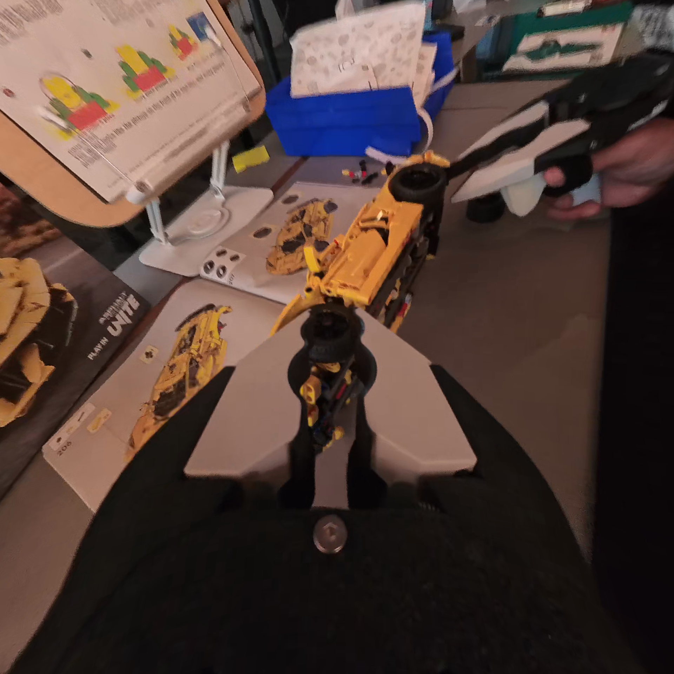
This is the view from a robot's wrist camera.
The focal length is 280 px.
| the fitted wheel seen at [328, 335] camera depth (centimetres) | 15.9 |
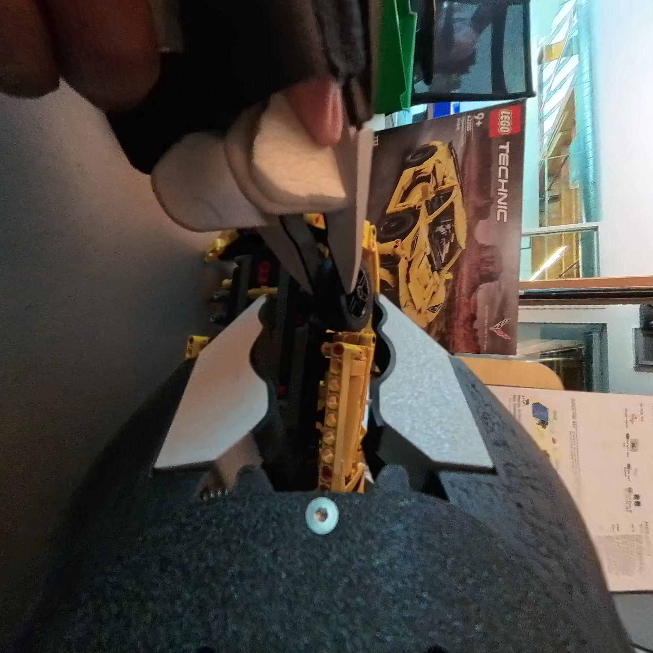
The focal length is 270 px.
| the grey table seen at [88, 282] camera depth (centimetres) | 13.7 |
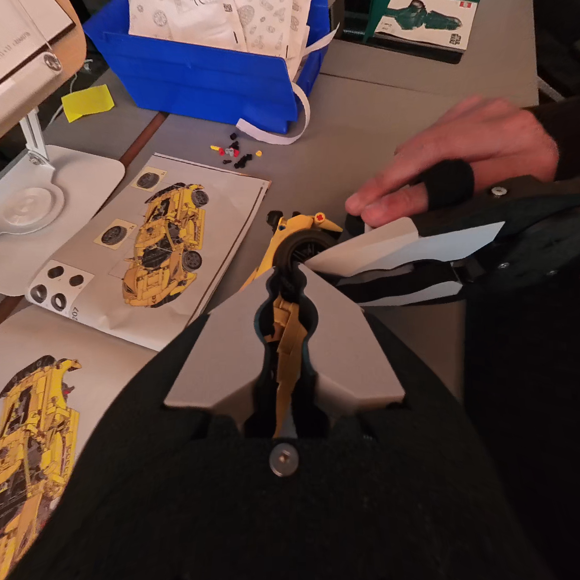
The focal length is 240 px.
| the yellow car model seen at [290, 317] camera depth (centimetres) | 14.5 |
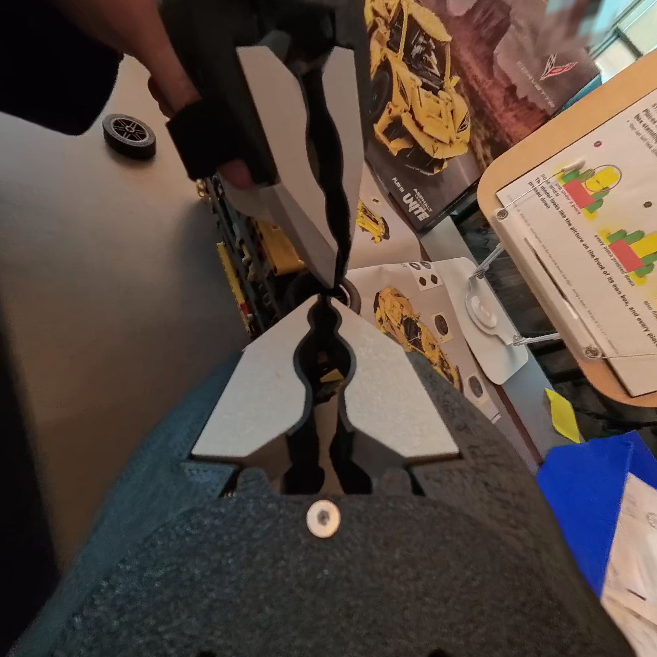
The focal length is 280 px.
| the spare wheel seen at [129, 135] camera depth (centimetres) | 26.9 |
